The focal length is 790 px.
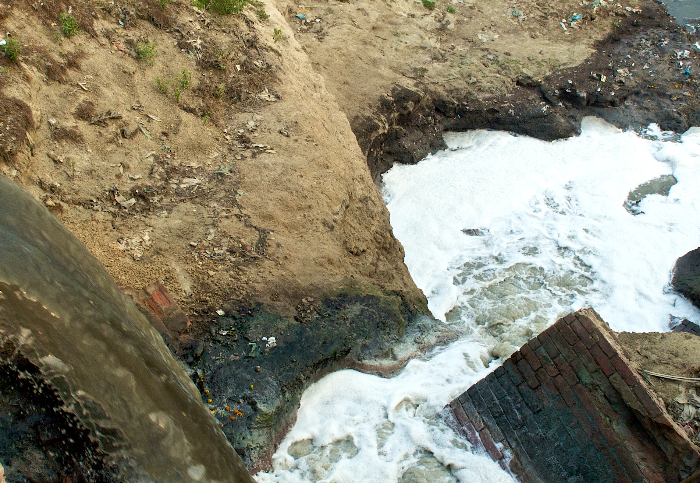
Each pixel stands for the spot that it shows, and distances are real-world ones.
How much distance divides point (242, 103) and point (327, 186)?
1.40m

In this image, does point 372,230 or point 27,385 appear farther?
point 372,230

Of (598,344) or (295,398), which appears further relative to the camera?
(295,398)

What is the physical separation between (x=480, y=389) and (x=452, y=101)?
17.7 feet

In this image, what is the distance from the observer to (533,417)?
561 cm

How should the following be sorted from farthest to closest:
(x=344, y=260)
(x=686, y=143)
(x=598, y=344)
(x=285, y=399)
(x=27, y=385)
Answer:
(x=686, y=143) → (x=344, y=260) → (x=285, y=399) → (x=598, y=344) → (x=27, y=385)

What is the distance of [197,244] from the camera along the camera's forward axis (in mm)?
6885

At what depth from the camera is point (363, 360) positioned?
6776 mm

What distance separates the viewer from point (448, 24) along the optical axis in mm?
11722

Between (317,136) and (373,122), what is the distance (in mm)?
1601

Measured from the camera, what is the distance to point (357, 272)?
7364 millimetres

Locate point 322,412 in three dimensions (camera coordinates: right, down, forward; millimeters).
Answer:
(-211, 1356, 6387)

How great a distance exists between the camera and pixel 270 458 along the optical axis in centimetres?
594

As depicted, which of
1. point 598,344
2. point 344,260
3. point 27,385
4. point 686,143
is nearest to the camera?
point 27,385

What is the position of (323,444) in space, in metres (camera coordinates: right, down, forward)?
(-0.20, 1.55, 6.13)

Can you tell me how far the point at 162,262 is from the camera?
6640 mm

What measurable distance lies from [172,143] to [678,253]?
19.0 ft

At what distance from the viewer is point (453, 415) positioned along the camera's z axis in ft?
20.5

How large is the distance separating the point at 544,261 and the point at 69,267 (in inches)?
211

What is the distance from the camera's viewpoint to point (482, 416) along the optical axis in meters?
6.01

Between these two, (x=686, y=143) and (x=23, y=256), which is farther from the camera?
(x=686, y=143)

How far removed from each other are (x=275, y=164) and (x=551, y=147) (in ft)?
14.6

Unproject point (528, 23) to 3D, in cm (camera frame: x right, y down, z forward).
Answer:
(281, -344, 1221)
